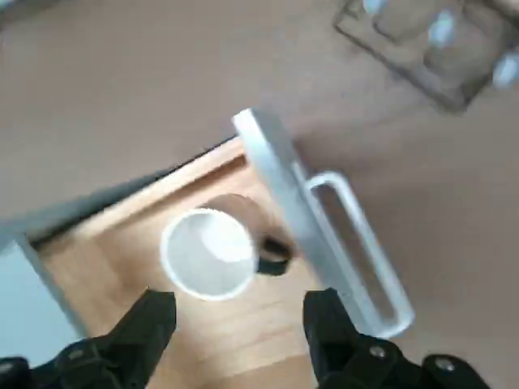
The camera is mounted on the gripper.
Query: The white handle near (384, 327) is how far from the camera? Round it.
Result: 0.29 m
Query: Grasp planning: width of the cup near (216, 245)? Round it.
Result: 0.12 m
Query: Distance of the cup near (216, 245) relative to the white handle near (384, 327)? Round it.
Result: 0.20 m
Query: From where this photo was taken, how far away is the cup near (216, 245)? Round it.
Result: 0.37 m
